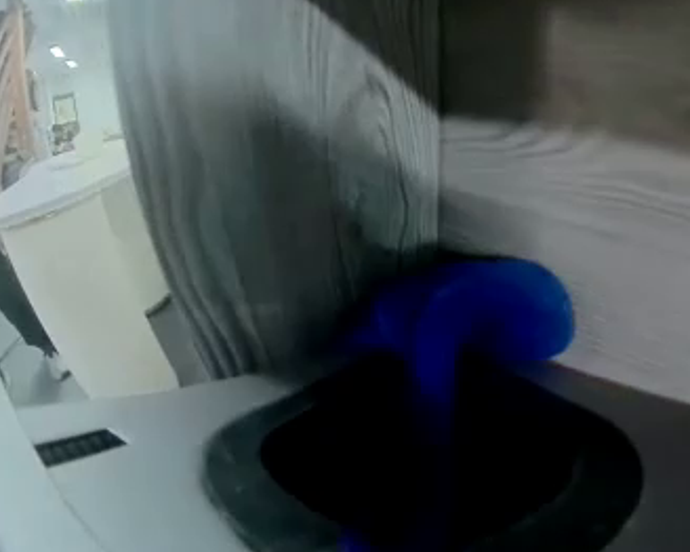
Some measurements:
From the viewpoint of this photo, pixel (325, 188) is 12.3cm away.
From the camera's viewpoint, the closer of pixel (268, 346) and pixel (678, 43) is pixel (678, 43).
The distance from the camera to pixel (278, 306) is 13.5cm.
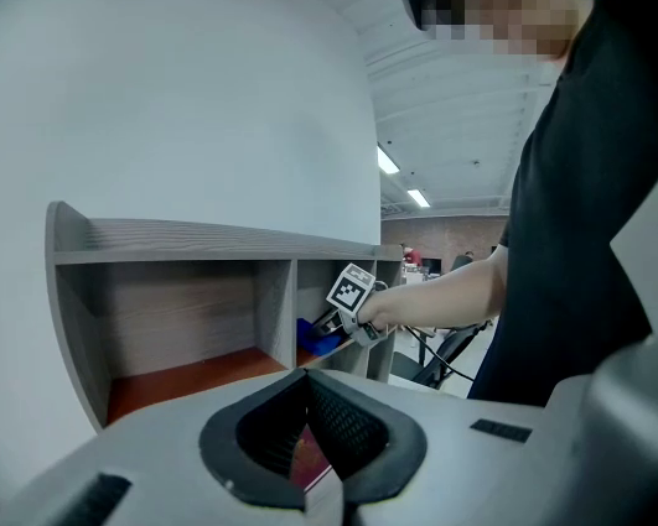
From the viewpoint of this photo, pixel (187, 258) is 17.2cm away.
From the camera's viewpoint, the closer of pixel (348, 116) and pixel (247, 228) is pixel (247, 228).
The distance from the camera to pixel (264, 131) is 38.9cm.
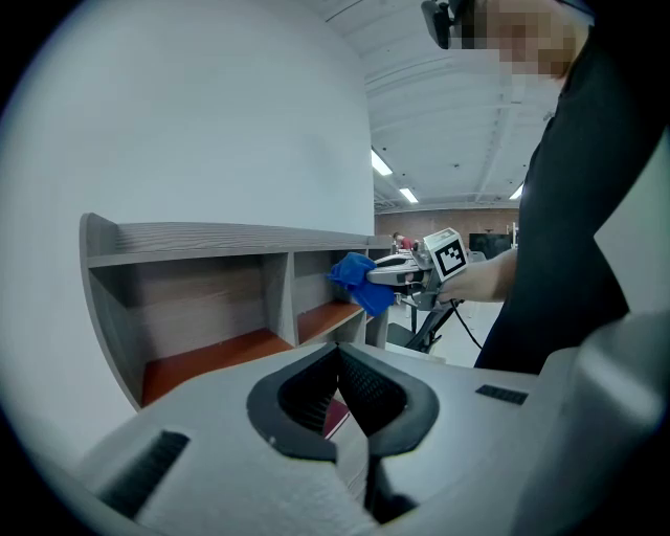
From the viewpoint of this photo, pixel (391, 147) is 218.7cm away.
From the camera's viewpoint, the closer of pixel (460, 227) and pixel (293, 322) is pixel (293, 322).
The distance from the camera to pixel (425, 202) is 446.7cm.
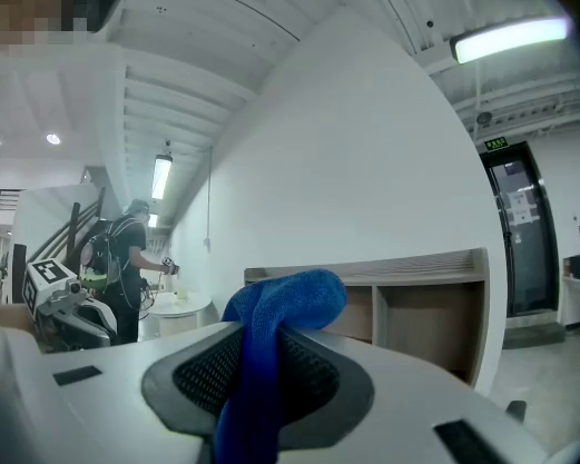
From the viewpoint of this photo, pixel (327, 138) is 70.1cm away.
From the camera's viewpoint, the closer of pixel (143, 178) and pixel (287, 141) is pixel (287, 141).
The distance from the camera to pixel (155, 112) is 123.5cm.
